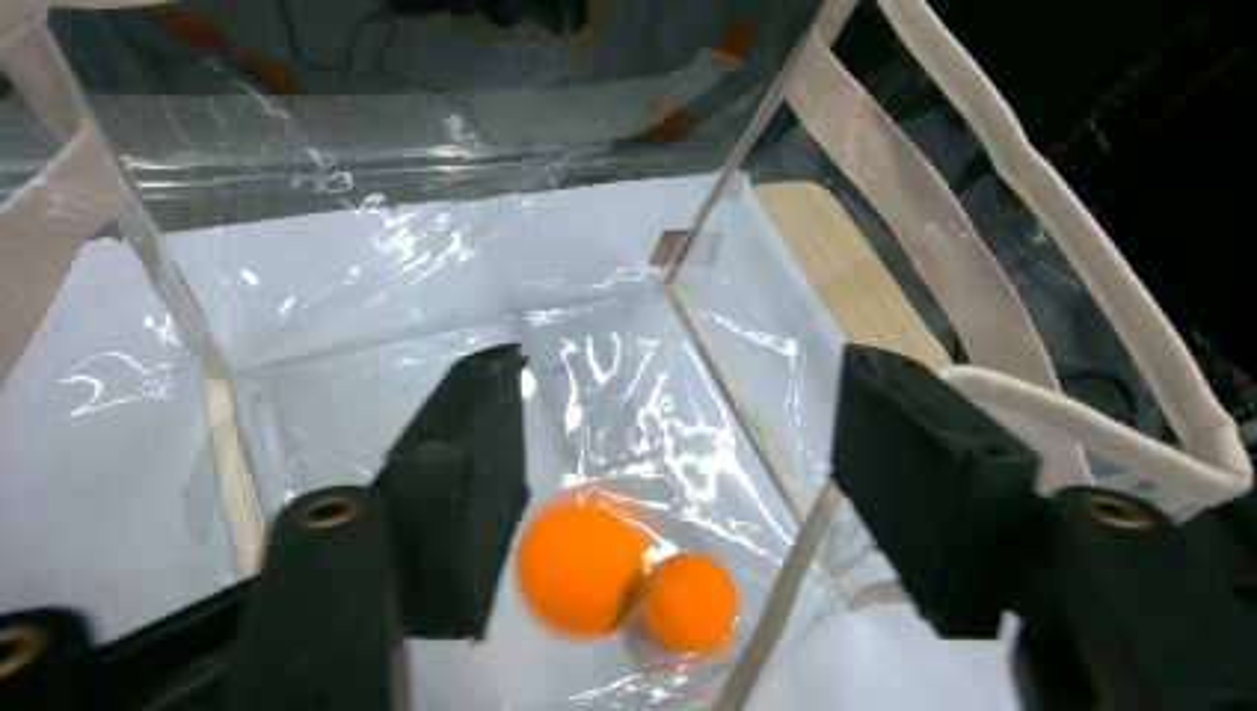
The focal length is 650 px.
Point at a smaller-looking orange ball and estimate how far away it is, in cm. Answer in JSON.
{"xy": [689, 602], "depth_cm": 26.3}
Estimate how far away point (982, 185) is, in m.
0.194
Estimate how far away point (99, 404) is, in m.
0.267
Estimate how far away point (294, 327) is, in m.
0.303
